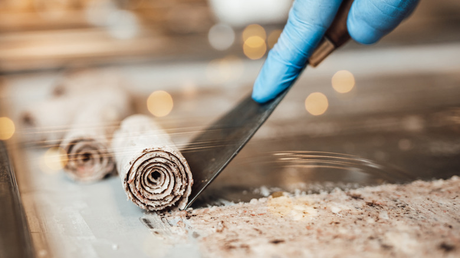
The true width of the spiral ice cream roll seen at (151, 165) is 29 mm.
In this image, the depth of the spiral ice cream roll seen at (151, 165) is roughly 198 mm.
